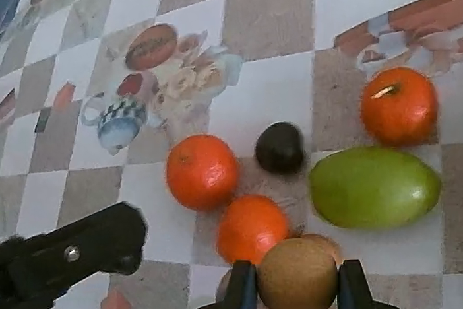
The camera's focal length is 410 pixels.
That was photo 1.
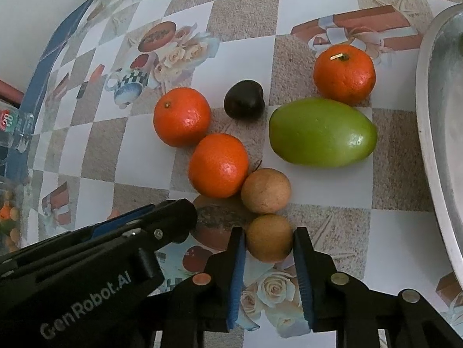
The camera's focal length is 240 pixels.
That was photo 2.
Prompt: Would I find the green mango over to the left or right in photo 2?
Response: Right.

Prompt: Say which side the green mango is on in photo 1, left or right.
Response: Right.

